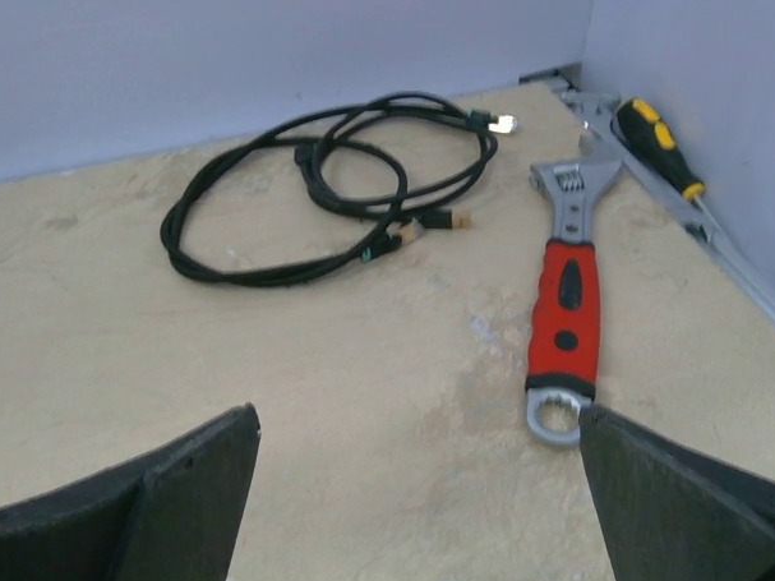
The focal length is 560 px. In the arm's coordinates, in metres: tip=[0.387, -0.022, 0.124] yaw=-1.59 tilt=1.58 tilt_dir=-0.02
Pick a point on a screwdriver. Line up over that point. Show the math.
Screwdriver: at (658, 146)
Spot straight below the gripper: (438, 560)
Offset right in the picture ~ 0.177 m
Offset up in the picture ~ 0.302 m
Picture right, in the arm's axes = (cos(yaw), sin(yaw)) = (cos(-1.59), sin(-1.59)) = (-0.019, -1.000)
Picture up, in the arm's axes = (-sin(yaw), cos(yaw)) = (1.000, -0.019)
Move = offset right * picture right + offset up * picture up = 0.177 * (-0.019, -1.000) + 0.302 * (1.000, -0.019) = (0.299, -0.183) m
Target = tip + move = (0.387, -0.022) + (0.299, -0.183) = (0.686, -0.205) m
Distance to move = sqrt(0.299**2 + (-0.183)**2) = 0.351 m
Lined up already (within 0.02 m)? 0.351 >= 0.02, so no
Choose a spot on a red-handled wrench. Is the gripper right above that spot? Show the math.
Red-handled wrench: at (564, 308)
Spot straight below the gripper: (438, 560)
Offset right in the picture ~ 0.071 m
Offset up in the picture ~ 0.122 m
Picture right, in the arm's axes = (cos(yaw), sin(yaw)) = (cos(-1.59), sin(-1.59)) = (-0.019, -1.000)
Picture up, in the arm's axes = (-sin(yaw), cos(yaw)) = (1.000, -0.019)
Move = offset right * picture right + offset up * picture up = 0.071 * (-0.019, -1.000) + 0.122 * (1.000, -0.019) = (0.121, -0.073) m
Target = tip + move = (0.387, -0.022) + (0.121, -0.073) = (0.508, -0.095) m
Distance to move = sqrt(0.121**2 + (-0.073)**2) = 0.141 m
Lined up (within 0.02 m)? 0.141 >= 0.02, so no
